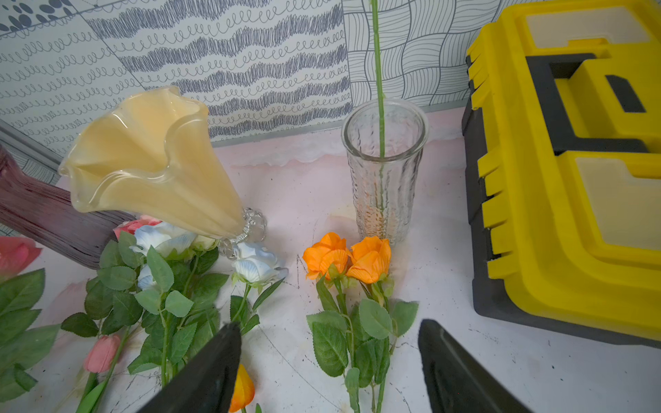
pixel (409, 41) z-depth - 408 mm
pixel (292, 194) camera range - 442 mm
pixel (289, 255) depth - 383 mm
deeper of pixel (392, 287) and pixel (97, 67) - pixel (97, 67)
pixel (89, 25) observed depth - 382 mm
